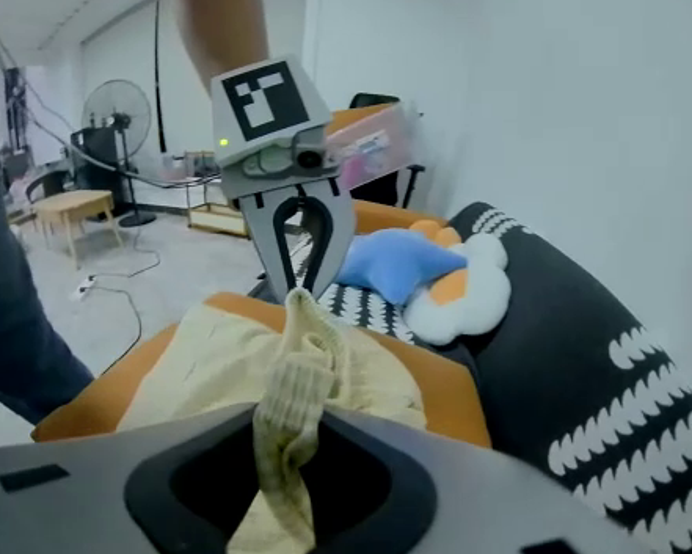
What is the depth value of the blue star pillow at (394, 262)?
1.9 ft

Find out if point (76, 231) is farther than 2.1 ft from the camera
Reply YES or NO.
YES

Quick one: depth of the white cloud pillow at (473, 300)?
1.6 ft

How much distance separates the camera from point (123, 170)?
5.8 ft

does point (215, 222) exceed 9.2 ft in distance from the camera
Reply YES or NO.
NO

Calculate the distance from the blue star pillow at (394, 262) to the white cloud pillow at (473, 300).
0.6 ft

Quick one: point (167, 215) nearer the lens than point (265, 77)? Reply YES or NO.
NO

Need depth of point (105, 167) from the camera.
5.2 ft

